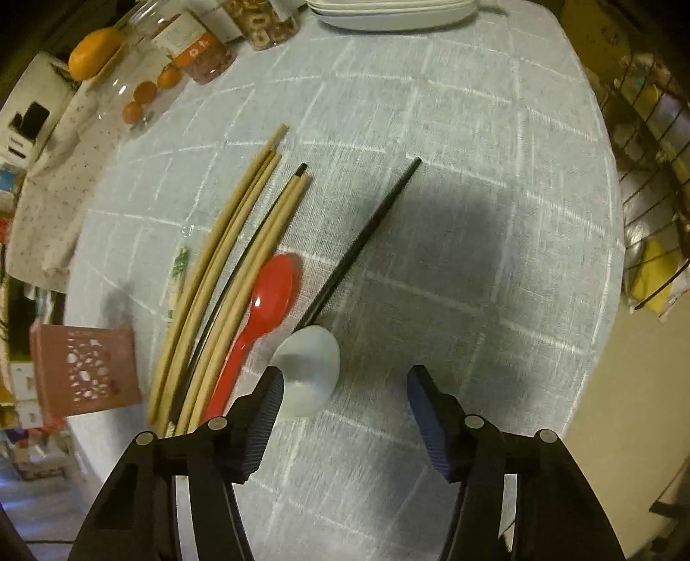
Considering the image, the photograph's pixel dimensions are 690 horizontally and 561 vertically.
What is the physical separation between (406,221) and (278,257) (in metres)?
0.068

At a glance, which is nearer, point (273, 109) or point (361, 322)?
point (361, 322)

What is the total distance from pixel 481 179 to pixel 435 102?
63 mm

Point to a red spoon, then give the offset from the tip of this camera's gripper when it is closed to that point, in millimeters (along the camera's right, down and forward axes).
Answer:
(262, 310), offset (-45, -33, 6)

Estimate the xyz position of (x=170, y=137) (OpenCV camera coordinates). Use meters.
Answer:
(-0.186, -0.176, 0.194)

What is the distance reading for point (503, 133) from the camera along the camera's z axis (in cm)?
11.4

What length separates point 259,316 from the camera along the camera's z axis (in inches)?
5.36

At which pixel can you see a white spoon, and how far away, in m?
(308, 371), 0.121 m

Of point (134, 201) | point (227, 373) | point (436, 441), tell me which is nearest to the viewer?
point (436, 441)

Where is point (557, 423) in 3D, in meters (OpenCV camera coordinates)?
(0.112, 0.063, 0.097)

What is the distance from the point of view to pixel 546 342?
10.4 centimetres

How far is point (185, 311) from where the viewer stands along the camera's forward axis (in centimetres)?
15.1

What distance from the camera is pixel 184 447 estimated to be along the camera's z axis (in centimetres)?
6.3

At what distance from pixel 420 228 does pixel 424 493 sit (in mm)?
141

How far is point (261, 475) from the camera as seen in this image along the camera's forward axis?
0.451 ft

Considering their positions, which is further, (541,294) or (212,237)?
(212,237)

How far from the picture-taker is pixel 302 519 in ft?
0.419

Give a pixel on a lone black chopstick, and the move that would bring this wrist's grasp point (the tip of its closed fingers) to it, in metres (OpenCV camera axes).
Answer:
(366, 233), offset (0.009, -0.072, 0.002)

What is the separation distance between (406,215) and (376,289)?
0.135ft

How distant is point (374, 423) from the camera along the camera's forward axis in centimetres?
12.3
